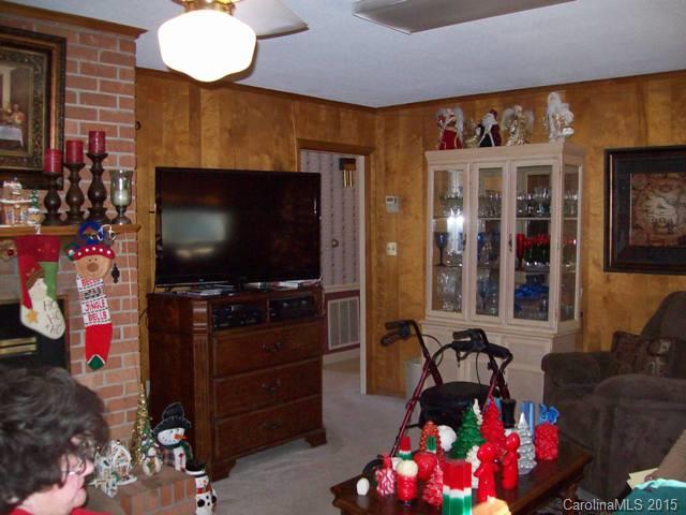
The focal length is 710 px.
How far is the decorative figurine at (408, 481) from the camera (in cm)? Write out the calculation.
Opposite edges: (406, 459), (406, 503)
Real size: about 17.3 cm
Size in pixels = 503 - 459 = 44 px
Distance from the camera = focal length * real size / size in pixels = 710 * 17.3 / 44 = 279.2 cm
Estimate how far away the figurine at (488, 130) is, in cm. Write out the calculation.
Opposite edges: (491, 109), (491, 147)
Real size: about 26.8 cm
Size in pixels = 147 - 109 = 38 px
Distance from the camera = focal length * real size / size in pixels = 710 * 26.8 / 38 = 500.7 cm
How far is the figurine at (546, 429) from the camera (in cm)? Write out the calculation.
Opposite edges: (545, 404), (545, 461)
Real size: about 26.2 cm
Size in pixels = 461 - 404 = 57 px
Distance from the camera = focal length * real size / size in pixels = 710 * 26.2 / 57 = 326.4 cm
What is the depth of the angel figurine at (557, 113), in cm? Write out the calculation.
Opposite edges: (557, 91), (559, 141)
Real size: about 33.1 cm
Size in pixels = sqrt((559 - 557)^2 + (141 - 91)^2) = 50 px
Distance from the camera = focal length * real size / size in pixels = 710 * 33.1 / 50 = 470.0 cm
